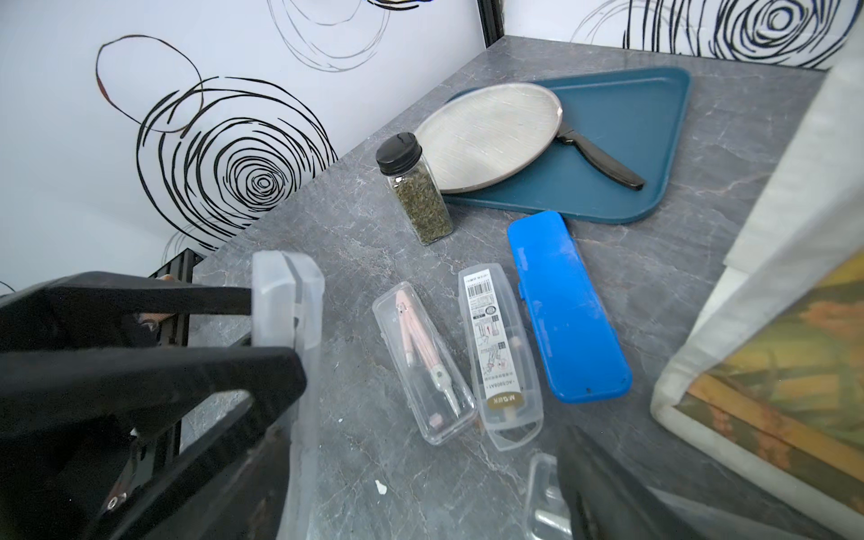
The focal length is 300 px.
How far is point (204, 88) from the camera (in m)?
0.468
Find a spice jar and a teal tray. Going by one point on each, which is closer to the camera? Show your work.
Spice jar: at (400, 160), depth ≈ 27.0 cm
Teal tray: at (625, 109), depth ≈ 33.8 cm
Depths: 27.0 < 33.8
Closer: spice jar
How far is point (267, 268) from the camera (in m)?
0.104
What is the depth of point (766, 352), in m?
0.131
